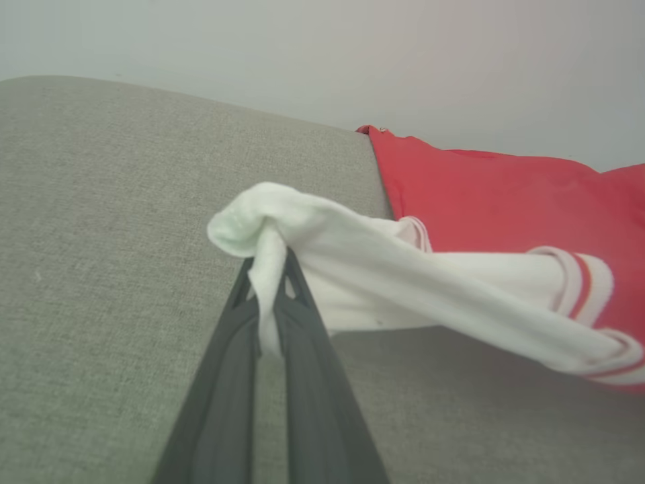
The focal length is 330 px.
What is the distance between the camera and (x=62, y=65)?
446mm

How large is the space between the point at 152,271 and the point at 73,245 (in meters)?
0.046

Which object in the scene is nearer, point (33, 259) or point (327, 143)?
point (33, 259)

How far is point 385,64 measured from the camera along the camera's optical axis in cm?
46.6

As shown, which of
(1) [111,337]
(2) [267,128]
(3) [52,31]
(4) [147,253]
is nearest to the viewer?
(1) [111,337]

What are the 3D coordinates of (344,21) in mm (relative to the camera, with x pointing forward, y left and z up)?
(427, -29, 293)

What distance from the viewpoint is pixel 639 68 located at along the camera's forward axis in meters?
0.478

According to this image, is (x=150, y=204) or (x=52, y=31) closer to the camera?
(x=150, y=204)

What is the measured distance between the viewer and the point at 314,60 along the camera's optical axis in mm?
459

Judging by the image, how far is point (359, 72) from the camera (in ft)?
1.552

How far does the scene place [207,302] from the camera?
158 mm

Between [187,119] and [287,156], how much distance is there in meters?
0.103

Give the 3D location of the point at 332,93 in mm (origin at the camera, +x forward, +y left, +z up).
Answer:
(492, -14, 225)

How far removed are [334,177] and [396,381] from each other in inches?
6.39

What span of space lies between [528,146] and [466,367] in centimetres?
52.1

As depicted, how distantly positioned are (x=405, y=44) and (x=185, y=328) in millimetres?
468

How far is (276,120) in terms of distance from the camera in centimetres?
33.3

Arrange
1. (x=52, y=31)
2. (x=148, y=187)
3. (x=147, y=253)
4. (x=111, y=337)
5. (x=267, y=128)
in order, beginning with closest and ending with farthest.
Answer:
1. (x=111, y=337)
2. (x=147, y=253)
3. (x=148, y=187)
4. (x=267, y=128)
5. (x=52, y=31)

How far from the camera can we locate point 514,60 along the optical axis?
468 mm

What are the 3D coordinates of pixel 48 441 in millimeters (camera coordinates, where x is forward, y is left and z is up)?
(105, 98, -72)

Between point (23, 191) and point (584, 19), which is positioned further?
point (584, 19)

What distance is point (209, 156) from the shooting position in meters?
0.245

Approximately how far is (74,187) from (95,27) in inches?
15.46
